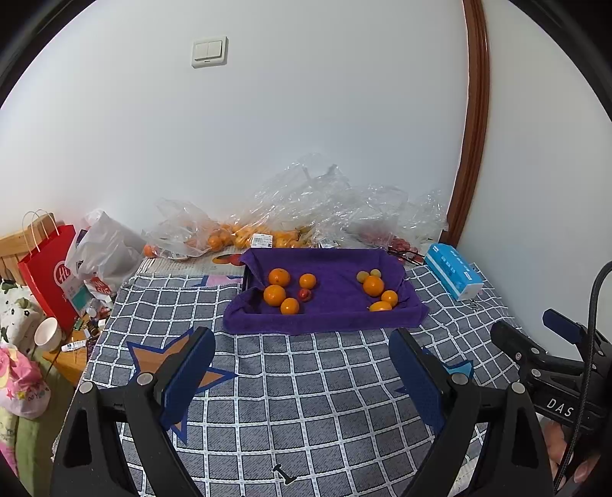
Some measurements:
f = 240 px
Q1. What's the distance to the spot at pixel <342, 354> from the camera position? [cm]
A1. around 34.7 centimeters

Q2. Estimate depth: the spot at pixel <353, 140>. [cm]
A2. around 55.4 centimeters

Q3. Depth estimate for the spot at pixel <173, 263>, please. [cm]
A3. around 51.0 centimeters

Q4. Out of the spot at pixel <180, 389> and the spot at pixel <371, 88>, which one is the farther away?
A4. the spot at pixel <371, 88>

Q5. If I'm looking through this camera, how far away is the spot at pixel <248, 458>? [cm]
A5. around 20.3 centimeters

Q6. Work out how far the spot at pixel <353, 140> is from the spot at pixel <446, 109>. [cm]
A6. around 34.7 centimeters

